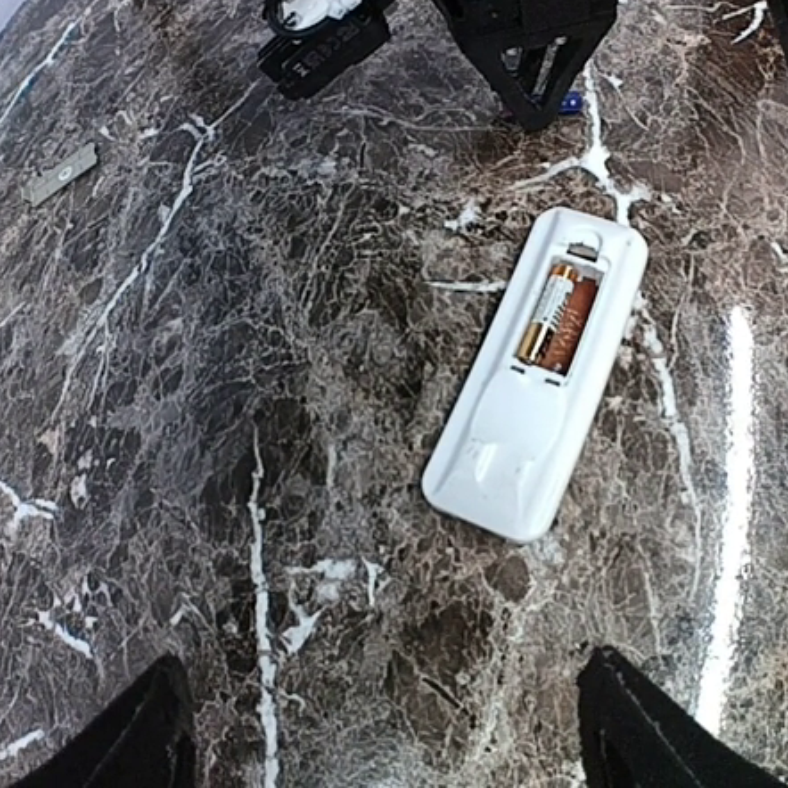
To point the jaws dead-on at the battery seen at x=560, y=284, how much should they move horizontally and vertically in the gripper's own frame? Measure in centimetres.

It's 6.8 centimetres to the right and 2.3 centimetres up.

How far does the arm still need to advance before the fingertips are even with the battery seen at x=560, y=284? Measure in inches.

6.1 inches more.

